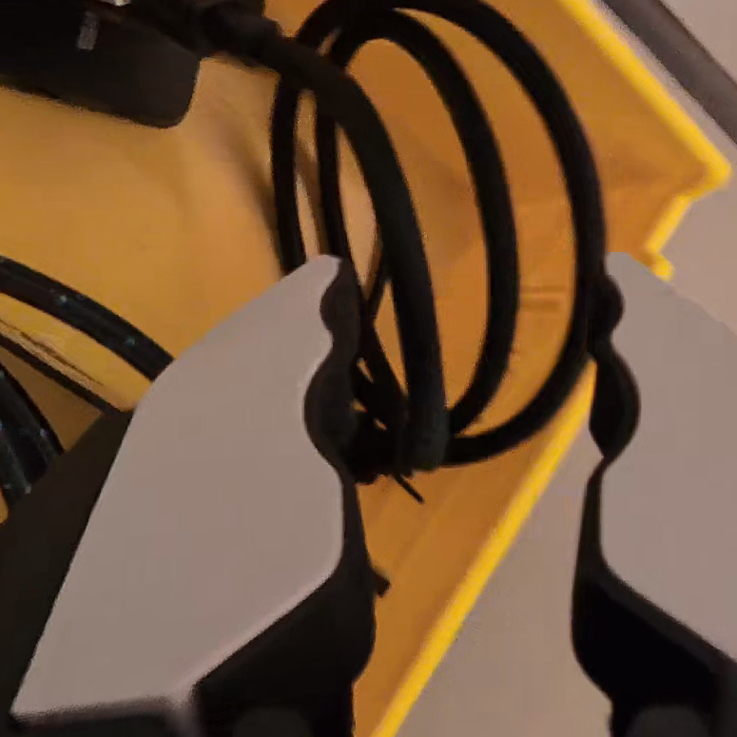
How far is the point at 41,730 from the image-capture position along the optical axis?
6.8 cm

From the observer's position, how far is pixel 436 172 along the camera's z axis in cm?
27.6

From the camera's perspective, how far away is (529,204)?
263 millimetres

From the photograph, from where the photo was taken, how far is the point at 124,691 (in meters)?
0.07

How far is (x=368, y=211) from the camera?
0.27m

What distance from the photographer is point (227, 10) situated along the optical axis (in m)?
0.17

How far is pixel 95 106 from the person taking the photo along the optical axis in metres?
0.23

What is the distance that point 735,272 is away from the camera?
0.33 m

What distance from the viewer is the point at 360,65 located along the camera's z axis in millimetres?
248
